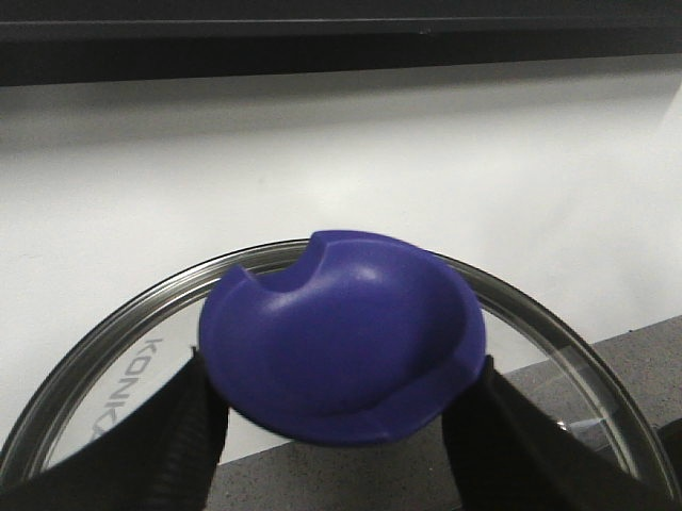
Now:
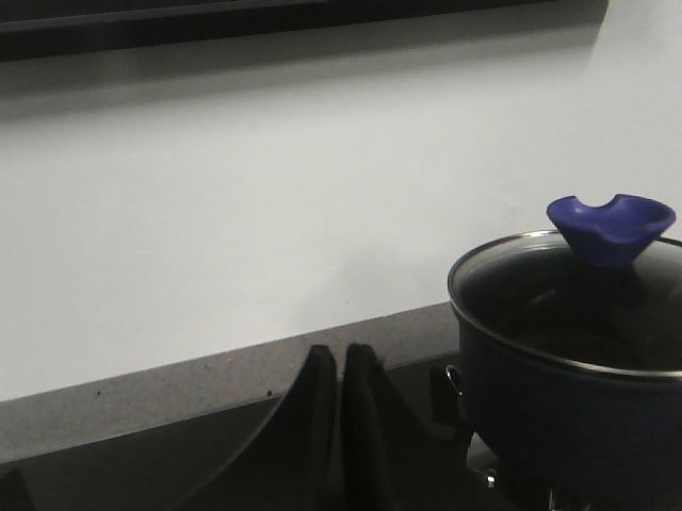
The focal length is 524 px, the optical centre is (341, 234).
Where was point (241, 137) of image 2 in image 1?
[239, 202]
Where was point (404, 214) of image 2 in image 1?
hidden
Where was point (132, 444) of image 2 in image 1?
out of view
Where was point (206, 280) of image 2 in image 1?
hidden
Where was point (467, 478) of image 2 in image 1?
on the gripper
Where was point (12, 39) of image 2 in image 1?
out of view
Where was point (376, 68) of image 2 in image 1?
[432, 111]
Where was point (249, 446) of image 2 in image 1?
on the gripper
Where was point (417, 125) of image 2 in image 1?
[467, 185]
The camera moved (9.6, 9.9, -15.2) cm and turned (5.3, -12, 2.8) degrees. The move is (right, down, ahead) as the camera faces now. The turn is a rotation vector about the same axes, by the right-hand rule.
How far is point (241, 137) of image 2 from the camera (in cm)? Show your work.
Same point in image 1: (239, 202)
Lens distortion: small
Without the rotation = (239, 202) rotated by (-5.3, 12, -2.8) degrees = (350, 253)
Shift in y = 253 − 137 = 116 px
Pixels from centre = 253 − 234 = 19 px
Depth = (focal length × move down − pixels from centre × move ahead) ÷ shift = (524 × 9.9 − 19 × (-15.2)) ÷ 116 = (5187.6 − (-288.8)) ÷ 116 = 5476.4 ÷ 116 = 47.2 cm
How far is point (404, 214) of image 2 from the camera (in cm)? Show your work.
Same point in image 1: hidden, so can't triangulate
Depth by eye ≈ 54.2 cm
